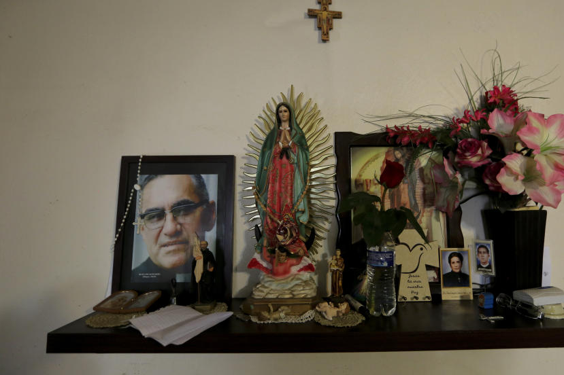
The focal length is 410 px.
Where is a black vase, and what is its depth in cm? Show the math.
Location: (516, 247)
Edges: (514, 210), (518, 289)
Apparent size = √((518 − 514)² + (289 − 210)²) = 79 px
Real size ≈ 18.6 cm
Depth = focal length × real size / apparent size = 410 × 18.6 / 79 = 96.5 cm
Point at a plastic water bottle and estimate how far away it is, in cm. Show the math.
Location: (381, 279)
Edges: (379, 315), (388, 235)
Apparent size = √((388 − 379)² + (315 − 235)²) = 81 px
Real size ≈ 17.4 cm
Depth = focal length × real size / apparent size = 410 × 17.4 / 81 = 88.1 cm
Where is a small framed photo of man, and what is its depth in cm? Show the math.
Location: (175, 225)
Edges: (163, 297), (184, 157)
Apparent size = √((184 − 163)² + (297 − 157)²) = 142 px
Real size ≈ 35.7 cm
Depth = focal length × real size / apparent size = 410 × 35.7 / 142 = 103.1 cm
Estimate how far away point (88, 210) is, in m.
1.074
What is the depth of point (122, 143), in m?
1.091
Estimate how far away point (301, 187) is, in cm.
98.9
